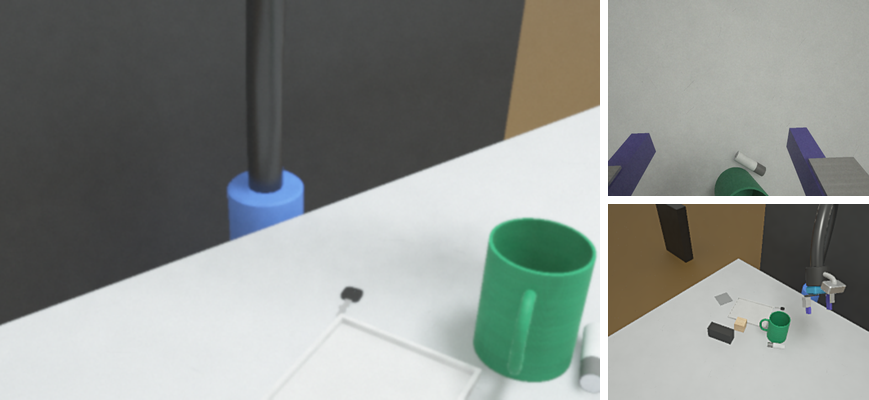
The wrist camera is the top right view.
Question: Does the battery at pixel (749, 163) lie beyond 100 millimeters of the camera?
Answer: yep

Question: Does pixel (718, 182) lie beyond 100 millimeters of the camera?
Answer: yep

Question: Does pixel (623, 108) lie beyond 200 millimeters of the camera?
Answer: yep

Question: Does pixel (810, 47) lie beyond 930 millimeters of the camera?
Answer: nope

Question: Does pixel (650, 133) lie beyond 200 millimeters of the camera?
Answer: yep

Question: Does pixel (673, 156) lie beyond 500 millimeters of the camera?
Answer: nope

